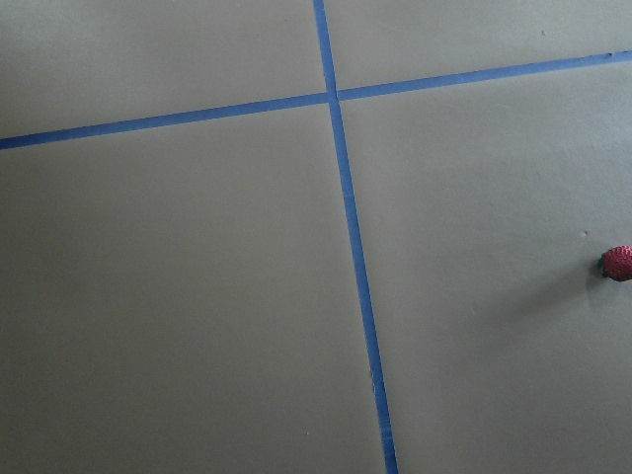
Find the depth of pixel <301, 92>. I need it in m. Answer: Its depth is about 0.422 metres.
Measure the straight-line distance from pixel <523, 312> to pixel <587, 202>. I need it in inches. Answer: Estimated: 4.6 inches.
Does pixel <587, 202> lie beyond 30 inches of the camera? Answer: no
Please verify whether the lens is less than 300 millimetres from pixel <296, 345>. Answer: no
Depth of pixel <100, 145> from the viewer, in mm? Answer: Around 416 millimetres.
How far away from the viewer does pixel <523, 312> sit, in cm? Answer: That's 40.6 centimetres.
